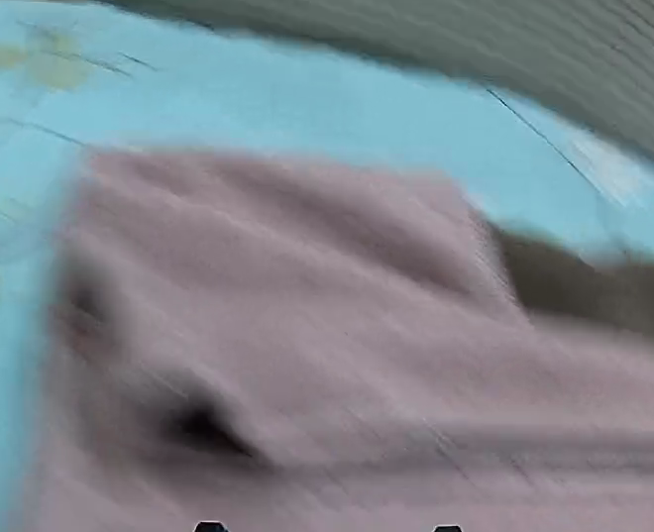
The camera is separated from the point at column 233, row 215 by 21.4 cm.
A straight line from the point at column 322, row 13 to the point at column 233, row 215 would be 21.7 cm long.
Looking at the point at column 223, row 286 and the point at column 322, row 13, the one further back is the point at column 322, row 13.
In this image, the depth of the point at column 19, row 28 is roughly 30.0 cm.
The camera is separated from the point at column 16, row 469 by 14.5 cm.
